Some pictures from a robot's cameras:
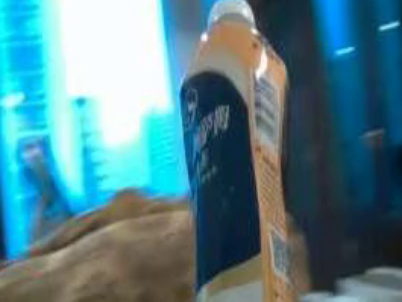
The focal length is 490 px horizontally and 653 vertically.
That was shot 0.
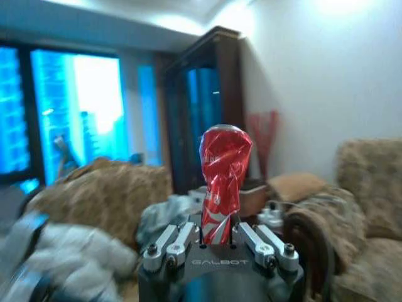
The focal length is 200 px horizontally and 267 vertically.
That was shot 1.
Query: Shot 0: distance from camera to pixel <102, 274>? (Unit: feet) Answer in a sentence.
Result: Looking through the camera, pixel <102, 274> is about 4.3 feet away.
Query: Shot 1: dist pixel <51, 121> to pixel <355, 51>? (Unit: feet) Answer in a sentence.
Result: Between pixel <51, 121> and pixel <355, 51>, the distance is 12.8 feet.
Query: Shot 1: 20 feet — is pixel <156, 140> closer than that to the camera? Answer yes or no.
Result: Yes.
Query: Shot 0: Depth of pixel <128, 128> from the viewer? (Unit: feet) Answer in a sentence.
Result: Seen from the camera, pixel <128, 128> lies at a depth of 12.0 feet.
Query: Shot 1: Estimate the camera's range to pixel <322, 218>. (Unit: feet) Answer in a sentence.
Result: The range from the camera to pixel <322, 218> is 4.1 feet.
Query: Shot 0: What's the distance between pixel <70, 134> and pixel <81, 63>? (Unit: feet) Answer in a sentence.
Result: The distance of pixel <70, 134> from pixel <81, 63> is about 1.3 feet.
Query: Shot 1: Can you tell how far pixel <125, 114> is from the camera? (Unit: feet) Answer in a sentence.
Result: The depth of pixel <125, 114> is 11.6 feet.
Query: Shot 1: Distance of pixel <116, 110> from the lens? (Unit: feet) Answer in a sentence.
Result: Measured from the camera, pixel <116, 110> is 11.7 feet away.
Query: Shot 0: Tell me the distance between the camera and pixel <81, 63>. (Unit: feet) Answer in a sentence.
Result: The distance from the camera to pixel <81, 63> is 11.7 feet.
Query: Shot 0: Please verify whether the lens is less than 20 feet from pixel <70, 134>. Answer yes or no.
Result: Yes.
